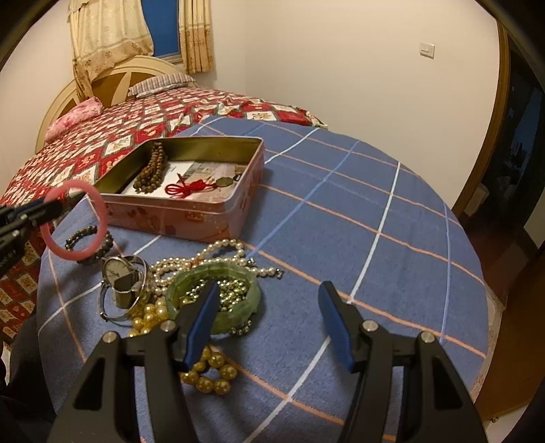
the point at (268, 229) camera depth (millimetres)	207
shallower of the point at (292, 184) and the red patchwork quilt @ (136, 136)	point at (292, 184)
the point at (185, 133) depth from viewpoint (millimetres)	373
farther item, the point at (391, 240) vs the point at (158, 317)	point at (391, 240)
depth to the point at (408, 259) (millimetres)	173
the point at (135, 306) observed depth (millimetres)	128
